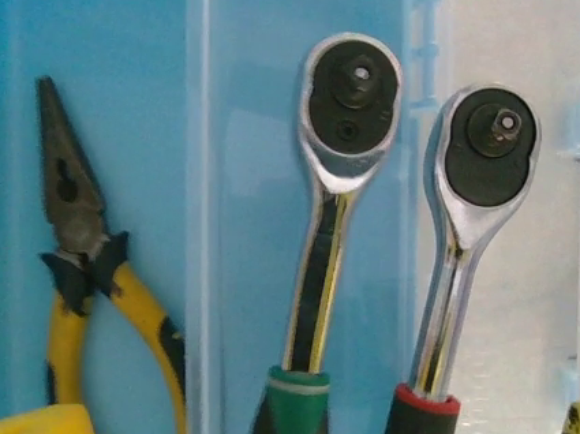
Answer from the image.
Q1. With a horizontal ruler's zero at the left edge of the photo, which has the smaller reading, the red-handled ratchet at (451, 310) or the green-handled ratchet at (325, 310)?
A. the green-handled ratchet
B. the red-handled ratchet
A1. A.

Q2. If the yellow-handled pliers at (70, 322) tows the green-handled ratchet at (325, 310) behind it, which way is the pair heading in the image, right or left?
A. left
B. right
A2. A.

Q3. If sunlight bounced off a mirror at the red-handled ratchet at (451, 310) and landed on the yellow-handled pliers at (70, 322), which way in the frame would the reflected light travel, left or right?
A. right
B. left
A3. B.

